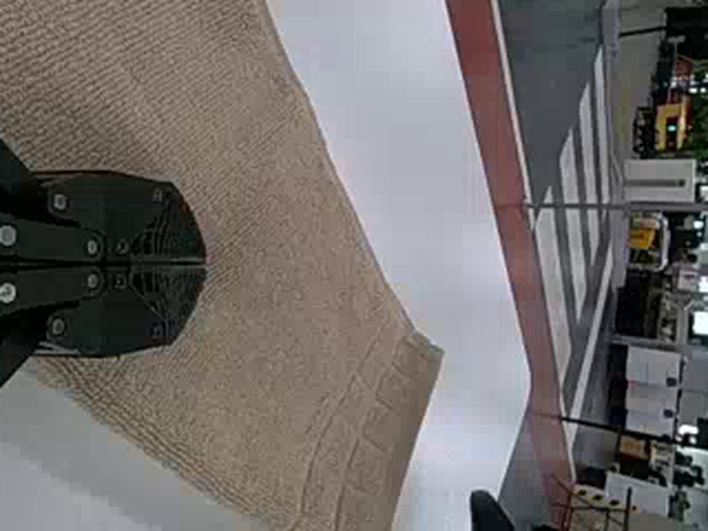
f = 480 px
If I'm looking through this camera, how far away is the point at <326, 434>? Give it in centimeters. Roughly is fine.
31 centimeters
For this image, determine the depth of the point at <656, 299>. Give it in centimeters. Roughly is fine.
865 centimeters
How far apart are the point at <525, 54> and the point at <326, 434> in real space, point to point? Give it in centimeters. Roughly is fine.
355 centimeters
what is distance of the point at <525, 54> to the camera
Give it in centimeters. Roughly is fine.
326 centimeters
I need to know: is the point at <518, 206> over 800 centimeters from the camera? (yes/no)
No
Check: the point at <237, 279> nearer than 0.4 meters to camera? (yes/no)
Yes
